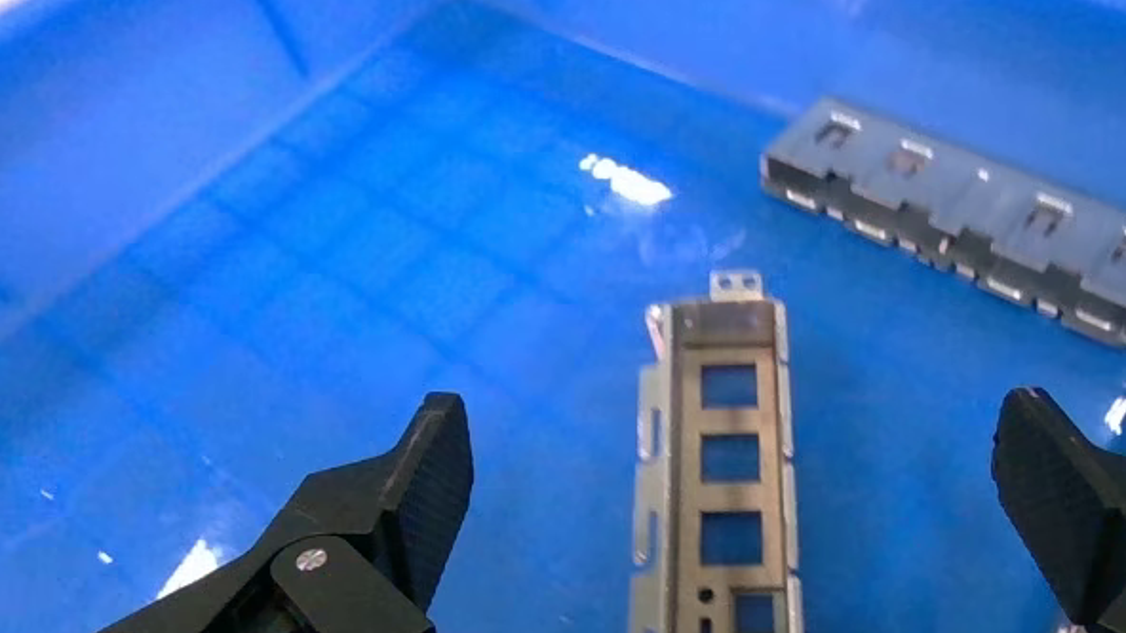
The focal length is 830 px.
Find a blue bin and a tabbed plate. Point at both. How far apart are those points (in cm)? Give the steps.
Blue bin: at (1016, 6), depth ≈ 18.9 cm
Tabbed plate: at (978, 223), depth ≈ 20.1 cm
Offset in the image plane ≈ 4.8 cm
Depth offset = 20.1 − 18.9 = 1.2 cm
Straight-line distance = √(offset in the image plane² + depth offset²) = √(4.8² + 1.2²) = 4.9 cm
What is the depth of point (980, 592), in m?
0.175
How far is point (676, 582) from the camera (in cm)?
16.5
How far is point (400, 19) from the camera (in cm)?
30.3
